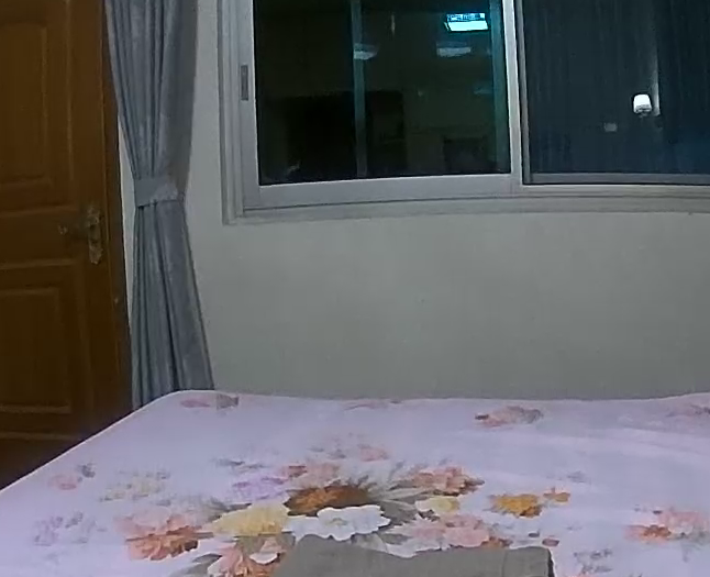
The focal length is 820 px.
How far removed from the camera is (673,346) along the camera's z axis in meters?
2.211

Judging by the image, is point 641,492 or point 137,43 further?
point 137,43

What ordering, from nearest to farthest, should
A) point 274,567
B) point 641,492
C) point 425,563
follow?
point 425,563
point 274,567
point 641,492

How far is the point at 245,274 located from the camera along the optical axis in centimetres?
246.6

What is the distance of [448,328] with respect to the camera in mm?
2343

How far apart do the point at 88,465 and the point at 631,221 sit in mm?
1614

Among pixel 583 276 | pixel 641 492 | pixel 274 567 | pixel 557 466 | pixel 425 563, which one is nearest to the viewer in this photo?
pixel 425 563

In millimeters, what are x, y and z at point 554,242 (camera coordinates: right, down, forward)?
(560, -138, 2272)

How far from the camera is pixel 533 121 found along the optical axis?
231.8 cm

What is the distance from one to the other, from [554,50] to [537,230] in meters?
0.542

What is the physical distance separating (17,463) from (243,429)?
161.0 centimetres

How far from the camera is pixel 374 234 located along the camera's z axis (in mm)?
2383

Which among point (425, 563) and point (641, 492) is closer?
point (425, 563)

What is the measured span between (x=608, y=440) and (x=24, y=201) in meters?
2.090

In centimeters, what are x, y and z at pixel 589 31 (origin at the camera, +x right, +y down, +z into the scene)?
(67.5, -77.0, 225.8)

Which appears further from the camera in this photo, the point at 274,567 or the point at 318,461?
the point at 318,461

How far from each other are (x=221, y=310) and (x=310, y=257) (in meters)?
0.323

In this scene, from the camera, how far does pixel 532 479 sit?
1.134 meters

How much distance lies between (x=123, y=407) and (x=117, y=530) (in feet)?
5.341

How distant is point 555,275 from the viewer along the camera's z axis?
2.274 meters

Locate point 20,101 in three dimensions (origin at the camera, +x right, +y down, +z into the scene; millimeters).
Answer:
(-1132, -662, 2587)

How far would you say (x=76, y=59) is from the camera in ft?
8.275

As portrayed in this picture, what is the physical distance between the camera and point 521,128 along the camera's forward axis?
2.322m
